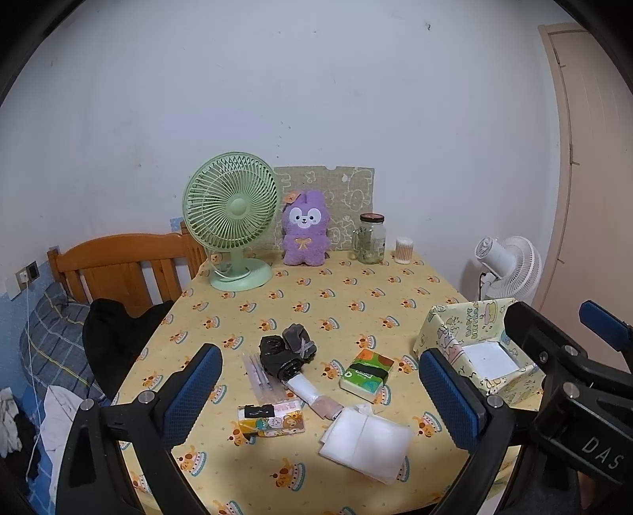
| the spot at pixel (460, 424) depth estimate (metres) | 0.064 |
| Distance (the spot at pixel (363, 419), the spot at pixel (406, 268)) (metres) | 0.534 |
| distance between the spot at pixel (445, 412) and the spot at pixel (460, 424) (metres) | 0.013 |
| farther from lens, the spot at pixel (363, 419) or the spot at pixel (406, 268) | spot at pixel (406, 268) |
